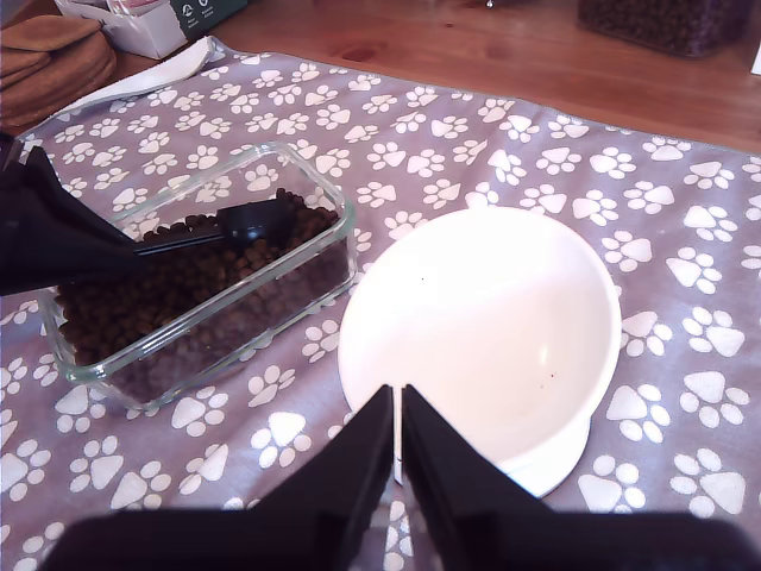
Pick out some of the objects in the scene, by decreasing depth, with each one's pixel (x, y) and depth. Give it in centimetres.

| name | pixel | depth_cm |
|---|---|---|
| brown wooden coaster | [41, 32] | 63.9 |
| white cardboard box | [156, 33] | 63.8 |
| paw print tablecloth | [675, 225] | 35.7 |
| clear container of kibble | [205, 344] | 31.5 |
| white bowl | [507, 321] | 27.2 |

